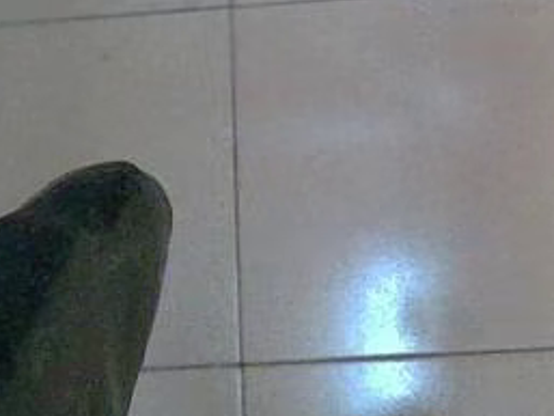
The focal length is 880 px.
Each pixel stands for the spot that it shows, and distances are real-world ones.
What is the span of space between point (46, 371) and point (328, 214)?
2.068ft

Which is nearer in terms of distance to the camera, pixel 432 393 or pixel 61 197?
pixel 61 197

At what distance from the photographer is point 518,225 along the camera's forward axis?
670mm

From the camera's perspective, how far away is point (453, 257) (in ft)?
2.213

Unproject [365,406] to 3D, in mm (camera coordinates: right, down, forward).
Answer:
(68, 152, 668)

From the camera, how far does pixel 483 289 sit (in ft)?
2.187

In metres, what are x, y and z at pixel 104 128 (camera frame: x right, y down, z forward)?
(-0.142, -0.067, 0.741)

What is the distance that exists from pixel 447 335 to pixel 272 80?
25.2cm

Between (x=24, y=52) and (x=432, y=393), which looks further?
(x=24, y=52)

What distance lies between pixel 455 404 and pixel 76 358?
0.616m

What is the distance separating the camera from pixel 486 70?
693 mm

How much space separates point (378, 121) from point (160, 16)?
8.19 inches

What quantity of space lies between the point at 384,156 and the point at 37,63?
1.006ft

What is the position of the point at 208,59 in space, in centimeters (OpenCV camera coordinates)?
(-5.7, -12.5, 73.4)

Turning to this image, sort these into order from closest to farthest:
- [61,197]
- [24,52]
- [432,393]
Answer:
1. [61,197]
2. [432,393]
3. [24,52]

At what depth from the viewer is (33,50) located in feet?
2.497

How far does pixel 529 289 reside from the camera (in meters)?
0.661

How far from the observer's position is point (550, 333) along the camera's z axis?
653 millimetres

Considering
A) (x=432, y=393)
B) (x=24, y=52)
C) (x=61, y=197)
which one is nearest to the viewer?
(x=61, y=197)

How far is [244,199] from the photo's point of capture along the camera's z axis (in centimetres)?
71.1

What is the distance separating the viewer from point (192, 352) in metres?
0.697

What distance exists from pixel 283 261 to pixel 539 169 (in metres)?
0.218

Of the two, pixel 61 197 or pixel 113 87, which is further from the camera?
pixel 113 87
